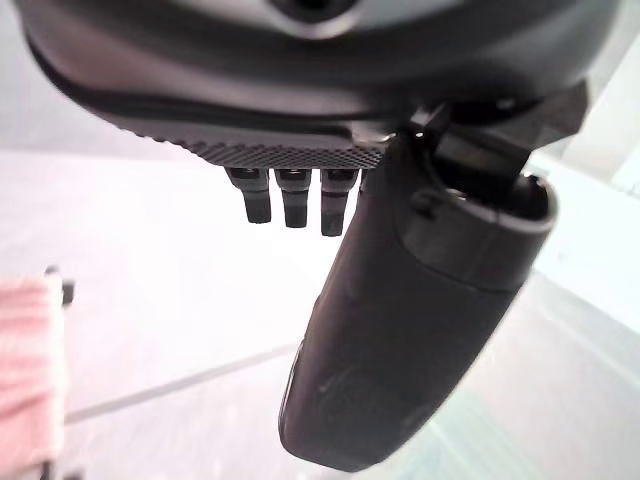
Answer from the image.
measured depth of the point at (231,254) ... 71.7 centimeters.
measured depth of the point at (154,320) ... 53.4 centimeters.
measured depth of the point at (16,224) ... 62.6 centimeters.
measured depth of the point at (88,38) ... 4.1 centimeters.
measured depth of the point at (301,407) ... 9.1 centimeters.
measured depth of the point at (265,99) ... 5.0 centimeters.
